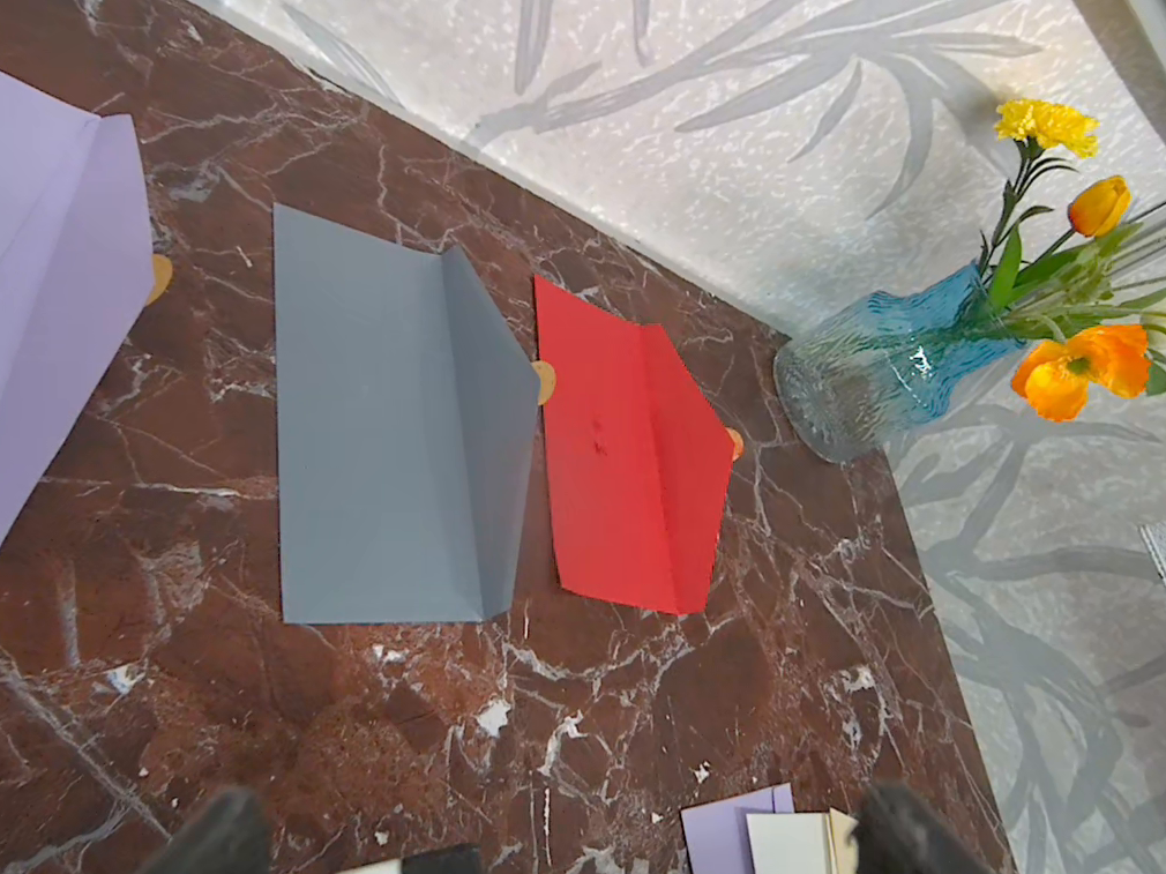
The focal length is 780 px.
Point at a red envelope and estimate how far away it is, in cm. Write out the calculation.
Position in the image: (640, 450)
Opposite edges: (631, 322), (649, 608)
Apparent size = sqrt((649 - 631)^2 + (608 - 322)^2) = 287 px
Physical size: about 21.7 cm
Depth = focal length * physical size / apparent size = 780 * 21.7 / 287 = 59.0 cm
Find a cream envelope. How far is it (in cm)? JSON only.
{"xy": [801, 844], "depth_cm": 50.4}
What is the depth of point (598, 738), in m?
0.434
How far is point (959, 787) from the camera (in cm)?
67.5
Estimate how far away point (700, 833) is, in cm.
45.1
